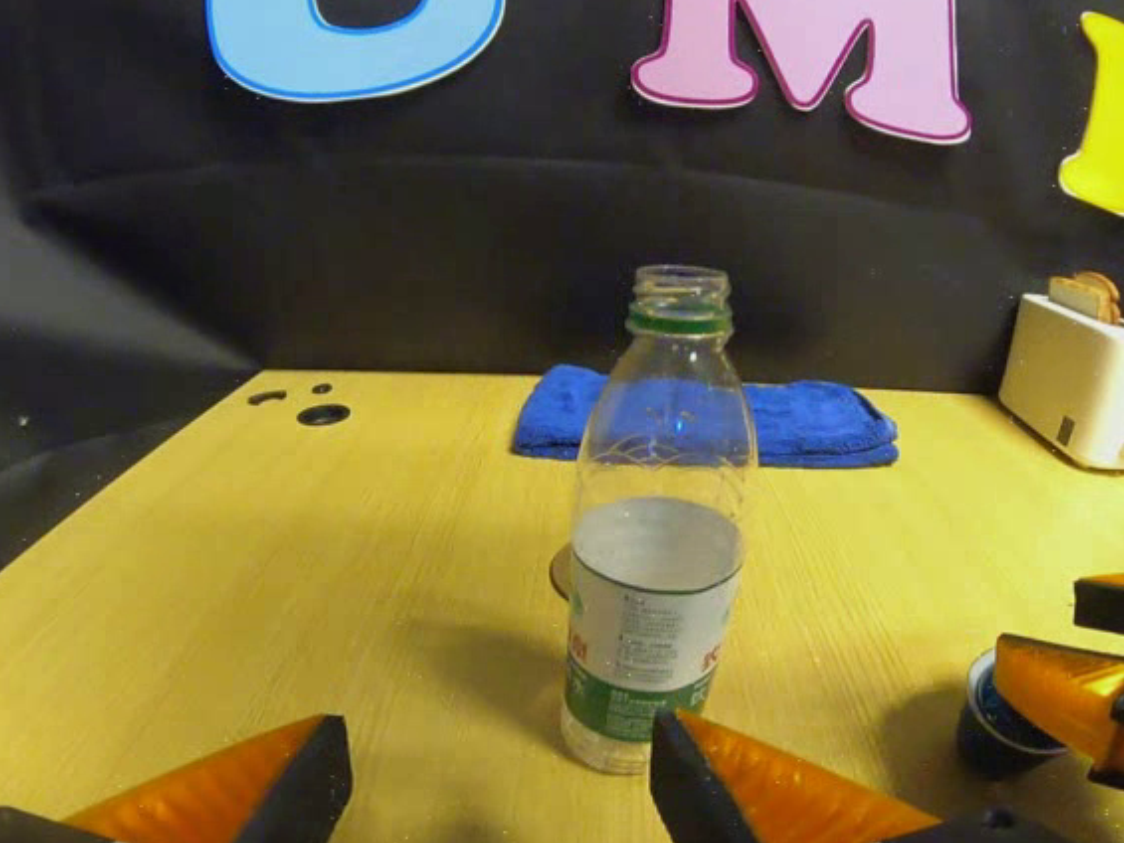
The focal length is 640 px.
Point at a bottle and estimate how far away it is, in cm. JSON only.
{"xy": [669, 430], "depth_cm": 16.7}
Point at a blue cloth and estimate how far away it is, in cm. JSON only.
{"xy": [818, 426], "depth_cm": 48.0}
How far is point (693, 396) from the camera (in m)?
0.165
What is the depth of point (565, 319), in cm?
59.4
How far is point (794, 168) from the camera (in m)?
0.483
